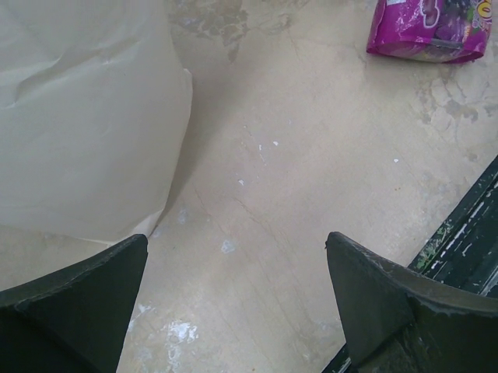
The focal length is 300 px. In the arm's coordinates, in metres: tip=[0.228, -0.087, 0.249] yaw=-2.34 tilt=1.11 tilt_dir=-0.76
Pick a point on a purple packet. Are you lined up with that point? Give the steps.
Purple packet: pixel (422, 30)
Where the gripper would land if lowered straight down: (246, 261)
Error right in the image ~ 0.227 m
Error up in the image ~ 0.283 m
Image right, in the arm's axes = (cos(yaw), sin(yaw)) = (cos(-2.34), sin(-2.34)) = (-0.696, -0.718)
Image up, in the arm's axes = (-sin(yaw), cos(yaw)) = (0.718, -0.696)
Move = error right * image right + error up * image up = 0.227 * (-0.696, -0.718) + 0.283 * (0.718, -0.696) = (0.045, -0.360) m
Target = tip + move = (0.228, -0.087) + (0.045, -0.360) = (0.273, -0.447) m
Distance to move = sqrt(0.045**2 + (-0.360)**2) = 0.363 m
Lined up (within 0.02 m)? 0.363 >= 0.02, so no
